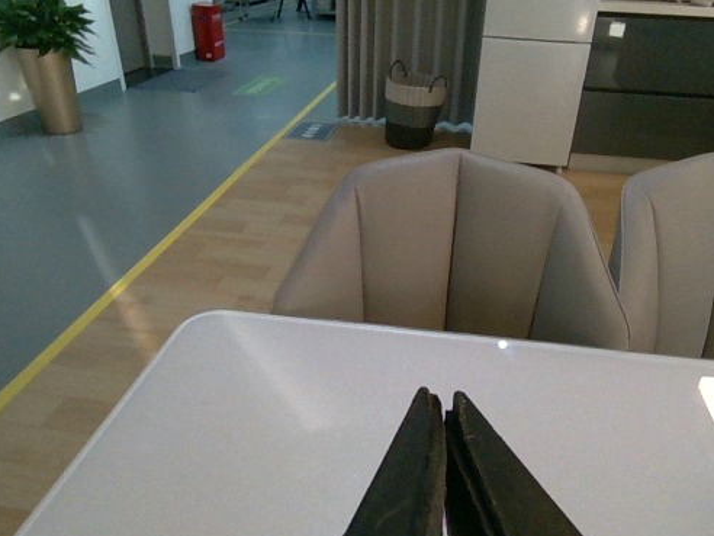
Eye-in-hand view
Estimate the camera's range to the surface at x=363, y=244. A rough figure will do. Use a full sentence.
The surface at x=363, y=244 lies at roughly 80 centimetres from the camera.
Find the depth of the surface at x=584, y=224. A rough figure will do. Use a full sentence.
Relative to the camera, the surface at x=584, y=224 sits at a depth of 74 centimetres.
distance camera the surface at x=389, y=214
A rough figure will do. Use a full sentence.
The camera's distance to the surface at x=389, y=214 comes out to 79 centimetres.
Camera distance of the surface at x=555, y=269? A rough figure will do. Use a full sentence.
The surface at x=555, y=269 appears at a camera distance of 76 centimetres.
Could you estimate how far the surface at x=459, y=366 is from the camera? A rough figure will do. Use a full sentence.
The camera is separated from the surface at x=459, y=366 by 71 centimetres.
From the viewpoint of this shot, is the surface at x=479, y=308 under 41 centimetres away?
No.
